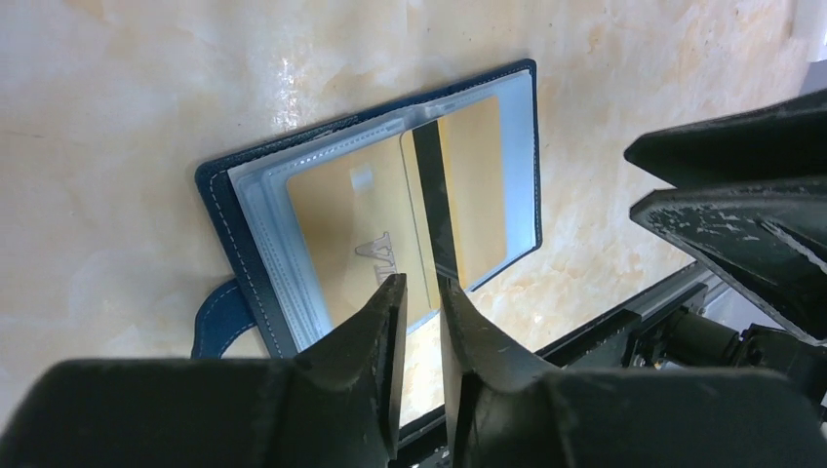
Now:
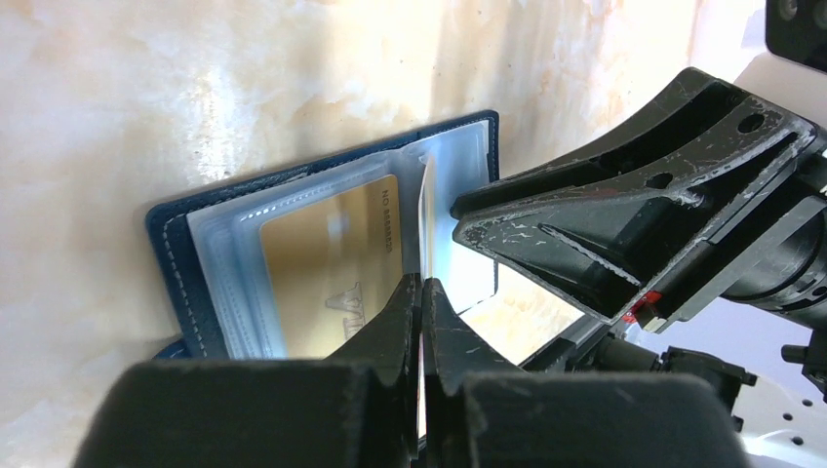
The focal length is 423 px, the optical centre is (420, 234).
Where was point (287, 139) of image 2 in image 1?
[318, 110]
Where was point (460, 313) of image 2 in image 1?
[502, 276]
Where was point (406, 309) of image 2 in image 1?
on the gripper
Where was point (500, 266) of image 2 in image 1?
[546, 231]
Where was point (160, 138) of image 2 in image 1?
[208, 113]
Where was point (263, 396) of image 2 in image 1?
on the gripper
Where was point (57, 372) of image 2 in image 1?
[141, 303]
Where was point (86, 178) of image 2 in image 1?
[152, 148]
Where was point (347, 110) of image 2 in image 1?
[375, 80]
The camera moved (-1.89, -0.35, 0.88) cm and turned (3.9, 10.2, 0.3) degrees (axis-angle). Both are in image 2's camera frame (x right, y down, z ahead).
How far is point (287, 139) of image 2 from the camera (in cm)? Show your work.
Same point in image 1: (318, 110)
Lens distortion: small
With the camera's turn undone = (318, 110) rotated by (-3.9, -10.2, -0.3) degrees = (236, 135)
Parallax in x = 236 - 287 = -51 px
Pixels from centre = 236 - 420 = -184 px
Depth = (focal length * move right - pixels from centre * move ahead) / parallax = (423 * (-1.89) - (-184) * 0.88) / (-51) = (-799.47 - (-161.92)) / (-51) = -637.55 / (-51) = 12.5 cm
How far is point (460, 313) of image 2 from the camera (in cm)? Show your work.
Same point in image 1: (502, 276)
Lens distortion: small
With the camera's turn undone = (502, 276) rotated by (-3.9, -10.2, -0.3) degrees = (426, 304)
Parallax in x = 426 - 460 = -34 px
Pixels from centre = 426 - 420 = 6 px
Depth = (focal length * move right - pixels from centre * move ahead) / parallax = (423 * (-1.89) - 6 * 0.88) / (-34) = (-799.47 - 5.28) / (-34) = -804.75 / (-34) = 23.7 cm
